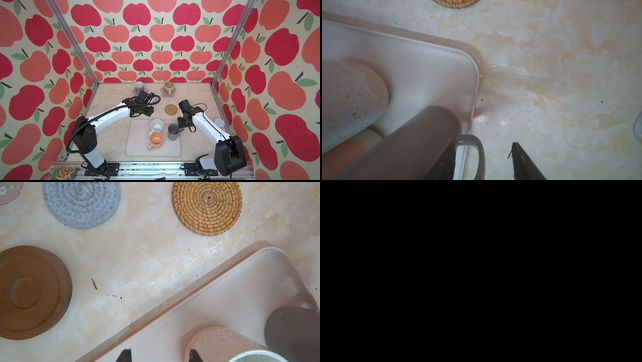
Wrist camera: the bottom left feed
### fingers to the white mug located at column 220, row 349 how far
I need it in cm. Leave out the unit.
9

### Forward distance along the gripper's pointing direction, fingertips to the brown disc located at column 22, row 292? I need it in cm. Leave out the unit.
11

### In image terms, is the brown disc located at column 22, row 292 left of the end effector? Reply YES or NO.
YES

